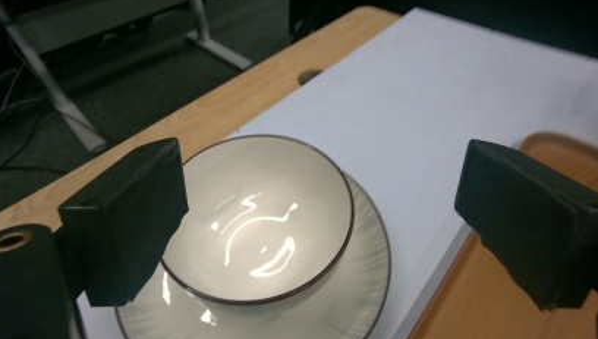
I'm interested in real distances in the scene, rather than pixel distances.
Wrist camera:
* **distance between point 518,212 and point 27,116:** 184.4 cm.
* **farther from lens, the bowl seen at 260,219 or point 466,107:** Point 466,107.
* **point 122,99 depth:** 148.1 cm.
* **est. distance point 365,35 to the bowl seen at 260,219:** 38.5 cm.
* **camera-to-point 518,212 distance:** 7.5 cm.
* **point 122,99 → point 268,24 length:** 96.1 cm.
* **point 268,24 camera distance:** 193.0 cm.
